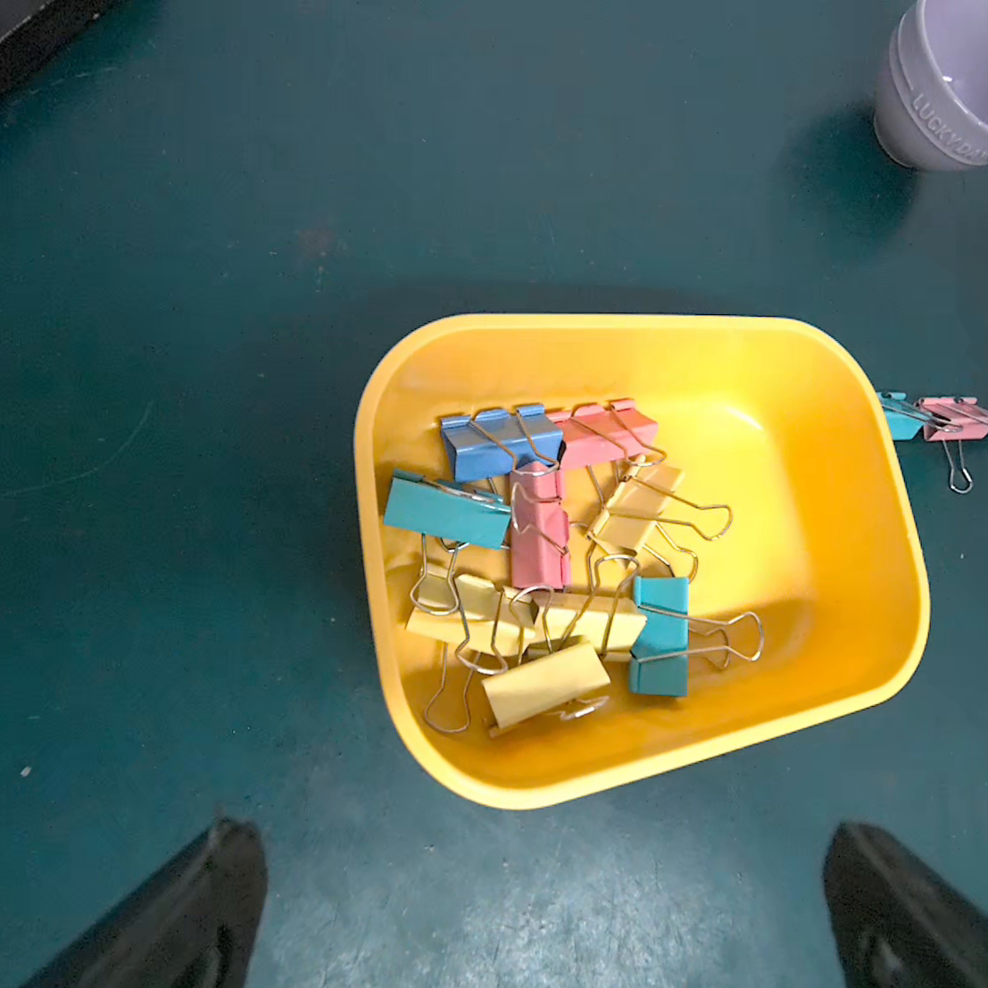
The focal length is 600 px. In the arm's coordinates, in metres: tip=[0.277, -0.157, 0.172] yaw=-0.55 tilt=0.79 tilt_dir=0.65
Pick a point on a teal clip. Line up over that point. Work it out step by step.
Teal clip: pixel (433, 507)
Spot straight below the gripper: (440, 777)
Offset right in the picture: about 0.001 m
Offset up in the picture: about 0.091 m
Picture right, in the arm's axes = (cos(yaw), sin(yaw)) = (cos(-0.55), sin(-0.55)) = (0.853, -0.523)
Picture up, in the arm's axes = (-sin(yaw), cos(yaw)) = (0.523, 0.853)
Move = offset right * picture right + offset up * picture up = 0.001 * (0.853, -0.523) + 0.091 * (0.523, 0.853) = (0.048, 0.077) m
New position = tip + move = (0.277, -0.157) + (0.048, 0.077) = (0.325, -0.080) m
Length of the move = sqrt(0.048^2 + 0.077^2) = 0.091 m
Lined up before the move (within 0.02 m)? 0.091 >= 0.02, so no
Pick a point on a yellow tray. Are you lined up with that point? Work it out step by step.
Yellow tray: pixel (760, 399)
Spot straight below the gripper: (440, 777)
Offset right in the picture: about 0.170 m
Offset up in the picture: about 0.163 m
Picture right, in the arm's axes = (cos(yaw), sin(yaw)) = (cos(-0.55), sin(-0.55)) = (0.853, -0.523)
Picture up, in the arm's axes = (-sin(yaw), cos(yaw)) = (0.523, 0.853)
Move = offset right * picture right + offset up * picture up = 0.170 * (0.853, -0.523) + 0.163 * (0.523, 0.853) = (0.230, 0.050) m
New position = tip + move = (0.277, -0.157) + (0.230, 0.050) = (0.507, -0.107) m
Length of the move = sqrt(0.230^2 + 0.050^2) = 0.235 m
Lined up (within 0.02 m)? 0.235 >= 0.02, so no
